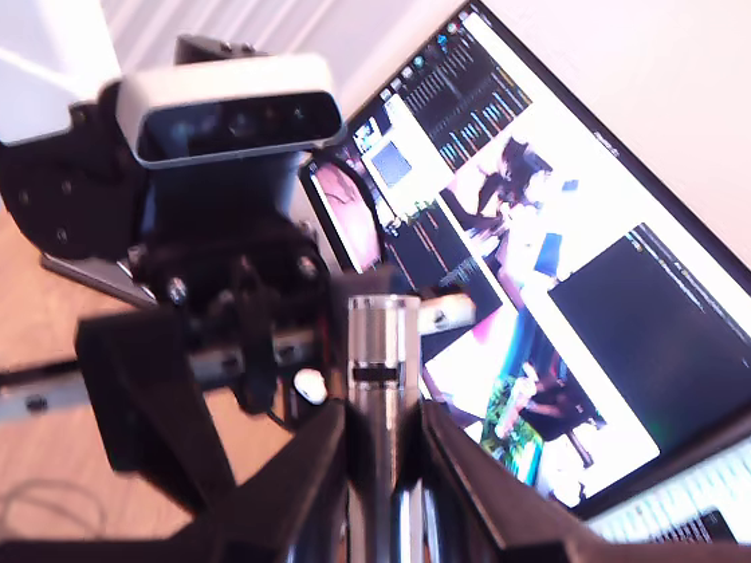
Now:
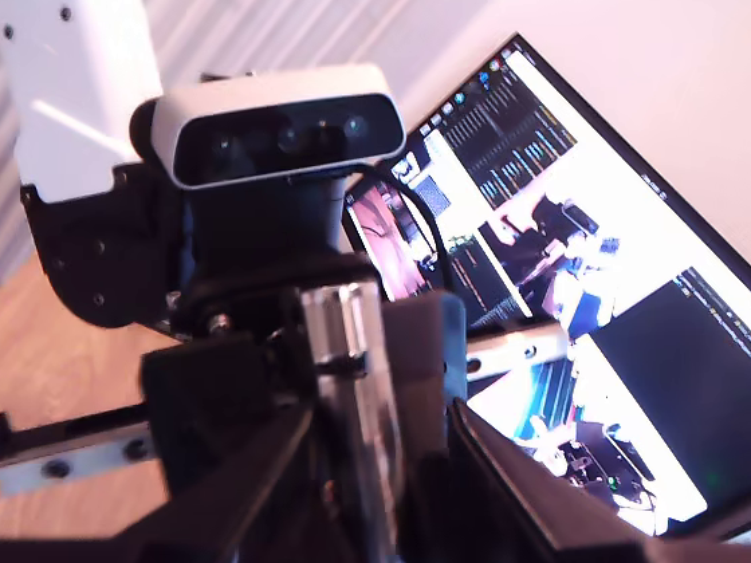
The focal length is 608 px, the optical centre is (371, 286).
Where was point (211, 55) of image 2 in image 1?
[163, 21]
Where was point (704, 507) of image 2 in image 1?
[657, 452]
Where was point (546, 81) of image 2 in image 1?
[502, 42]
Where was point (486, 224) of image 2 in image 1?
[447, 188]
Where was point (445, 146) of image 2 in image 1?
[406, 111]
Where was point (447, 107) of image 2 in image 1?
[406, 72]
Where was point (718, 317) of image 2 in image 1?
[667, 268]
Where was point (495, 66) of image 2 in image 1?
[453, 28]
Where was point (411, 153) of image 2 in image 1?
[372, 118]
